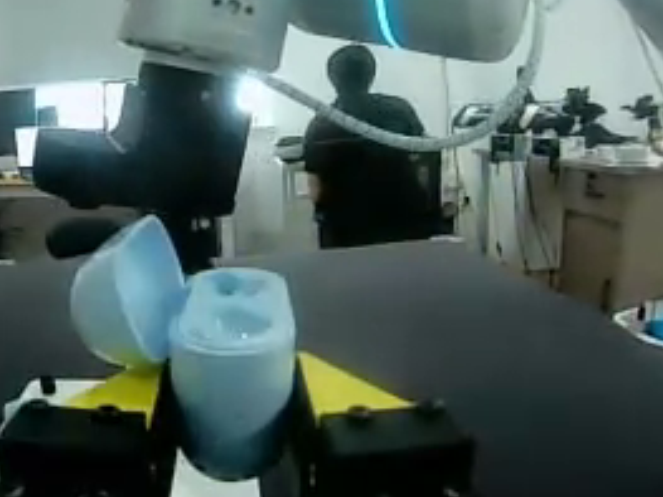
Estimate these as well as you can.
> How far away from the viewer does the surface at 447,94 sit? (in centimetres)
293.1 centimetres.
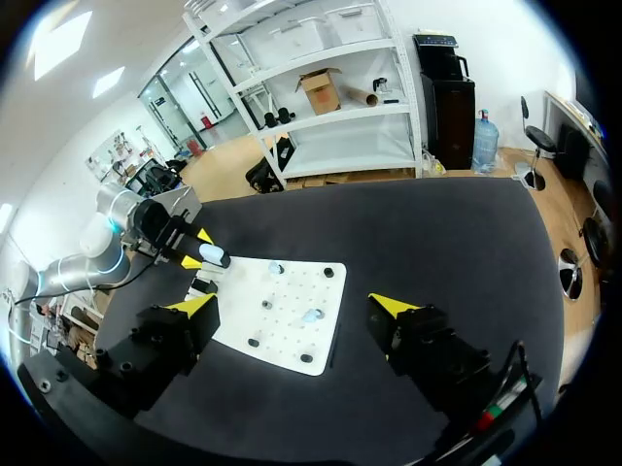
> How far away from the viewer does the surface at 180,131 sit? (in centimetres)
350.7 centimetres.
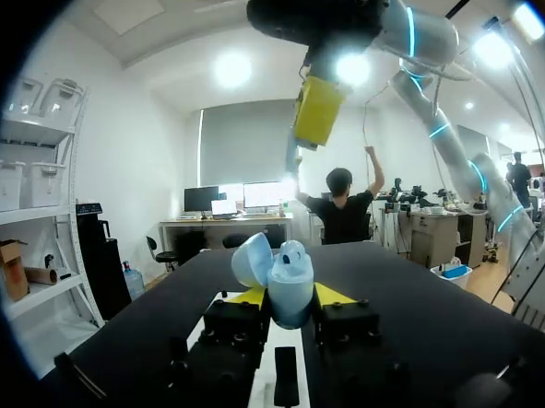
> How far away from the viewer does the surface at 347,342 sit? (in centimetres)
6.6 centimetres.
